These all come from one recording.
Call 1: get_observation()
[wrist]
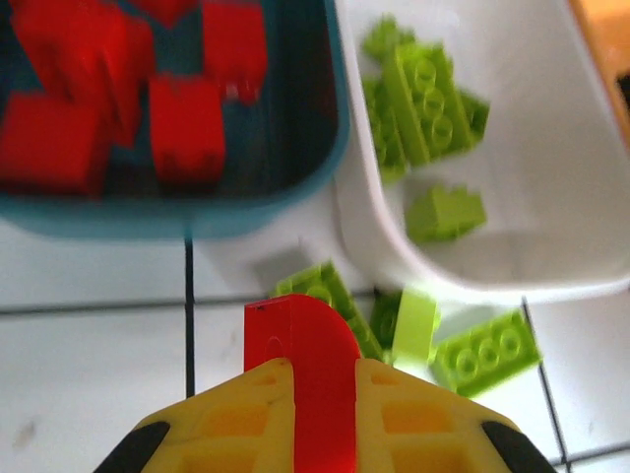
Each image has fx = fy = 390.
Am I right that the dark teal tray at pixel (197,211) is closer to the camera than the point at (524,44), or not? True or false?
true
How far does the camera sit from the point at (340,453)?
3.3 inches
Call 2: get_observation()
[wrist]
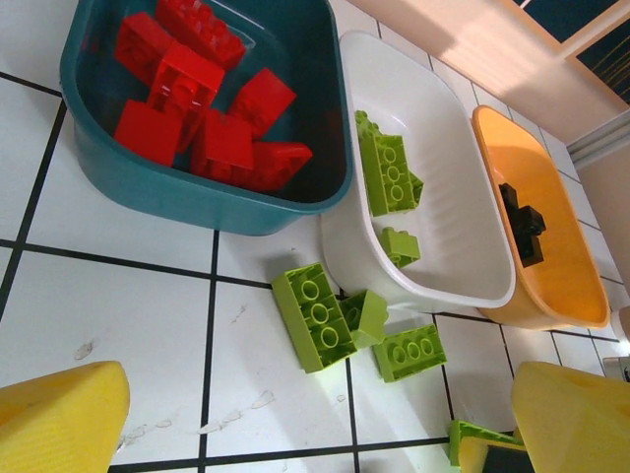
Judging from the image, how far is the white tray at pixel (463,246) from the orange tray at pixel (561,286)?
6.7 inches
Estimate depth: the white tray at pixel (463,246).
14.1 inches
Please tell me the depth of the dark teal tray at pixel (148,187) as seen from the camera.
7.6 inches
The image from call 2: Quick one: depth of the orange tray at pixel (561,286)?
17.2 inches
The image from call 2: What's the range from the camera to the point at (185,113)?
9.1 inches
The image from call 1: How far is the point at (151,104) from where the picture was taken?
6.9 inches
